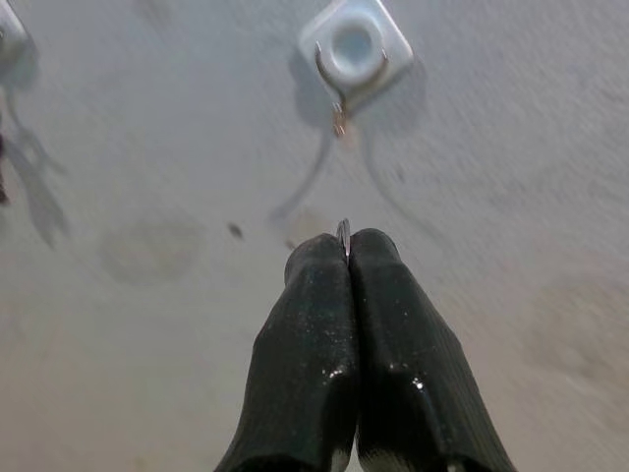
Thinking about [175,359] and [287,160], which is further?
[175,359]

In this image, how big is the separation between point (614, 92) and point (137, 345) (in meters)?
0.31

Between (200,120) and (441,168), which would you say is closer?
(441,168)

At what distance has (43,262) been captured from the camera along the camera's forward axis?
28.3 centimetres

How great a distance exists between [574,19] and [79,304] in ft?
1.09

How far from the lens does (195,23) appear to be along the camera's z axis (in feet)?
0.66

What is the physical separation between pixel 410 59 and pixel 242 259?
0.460 feet

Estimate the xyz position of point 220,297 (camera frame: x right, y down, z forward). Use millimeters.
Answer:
(-57, 41, 248)

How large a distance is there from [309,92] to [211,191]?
80mm

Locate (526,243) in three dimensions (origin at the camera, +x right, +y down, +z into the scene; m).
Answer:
(0.102, 0.006, 0.187)

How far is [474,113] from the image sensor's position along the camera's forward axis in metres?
0.18

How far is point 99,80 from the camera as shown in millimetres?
225

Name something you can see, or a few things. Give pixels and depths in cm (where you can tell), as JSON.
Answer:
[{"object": "thin silver key ring", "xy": [343, 231]}, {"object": "white square wall hook", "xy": [353, 46], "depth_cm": 17.9}]

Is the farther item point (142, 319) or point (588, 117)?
point (142, 319)

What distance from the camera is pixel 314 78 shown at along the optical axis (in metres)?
0.19

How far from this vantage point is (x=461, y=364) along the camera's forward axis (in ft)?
0.20

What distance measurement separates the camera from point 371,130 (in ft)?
0.64

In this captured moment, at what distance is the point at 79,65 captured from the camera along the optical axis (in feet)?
0.74
